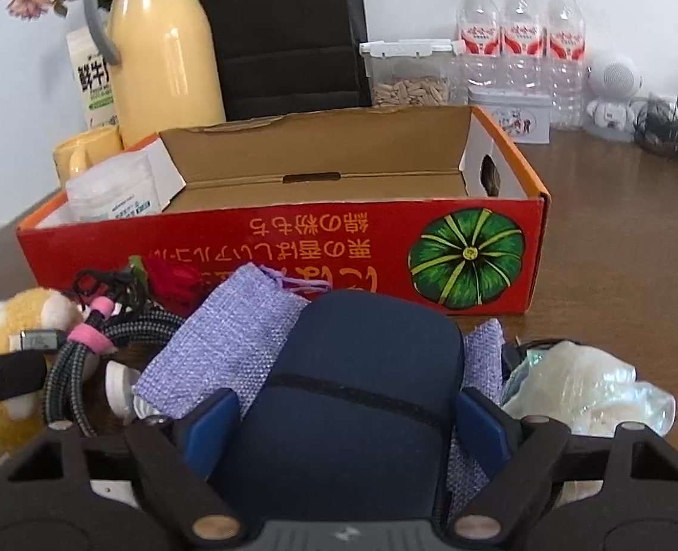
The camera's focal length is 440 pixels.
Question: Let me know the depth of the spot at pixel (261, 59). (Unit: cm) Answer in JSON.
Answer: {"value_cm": 54.8}

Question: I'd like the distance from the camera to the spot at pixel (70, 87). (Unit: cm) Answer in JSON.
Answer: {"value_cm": 73.3}

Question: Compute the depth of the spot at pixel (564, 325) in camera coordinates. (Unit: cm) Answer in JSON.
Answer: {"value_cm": 22.1}

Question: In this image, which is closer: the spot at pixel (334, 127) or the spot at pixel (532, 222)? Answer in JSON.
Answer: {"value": "spot at pixel (532, 222)"}

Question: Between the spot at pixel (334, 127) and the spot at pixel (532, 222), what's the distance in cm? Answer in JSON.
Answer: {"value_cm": 25.7}

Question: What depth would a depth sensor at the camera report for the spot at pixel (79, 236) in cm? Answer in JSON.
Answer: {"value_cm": 23.4}

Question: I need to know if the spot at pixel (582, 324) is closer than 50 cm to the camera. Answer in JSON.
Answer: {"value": true}

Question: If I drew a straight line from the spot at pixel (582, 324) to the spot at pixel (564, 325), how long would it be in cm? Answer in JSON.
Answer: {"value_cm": 1.2}

